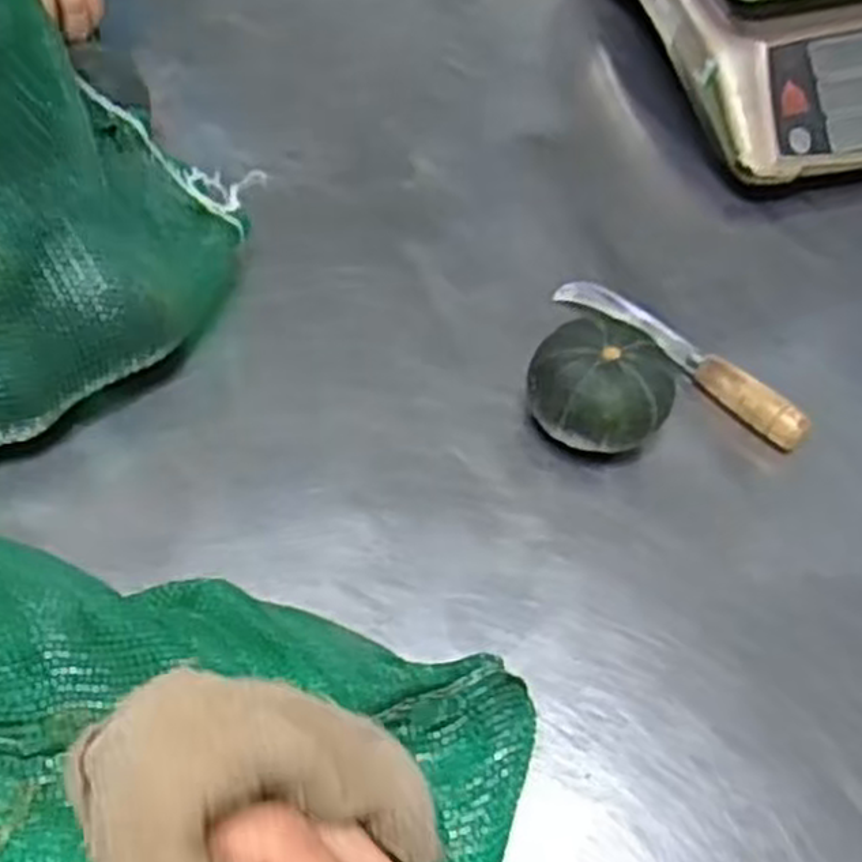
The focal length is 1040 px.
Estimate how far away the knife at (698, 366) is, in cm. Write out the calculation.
Edges: (566, 283), (804, 440)
Physical size across the view ≈ 20.1 cm
Size in the image = √((804 − 566)² + (440 − 283)²) = 285 px
Depth = focal length × physical size ÷ size in the image = 1040 × 20.1 ÷ 285 = 73.3 cm
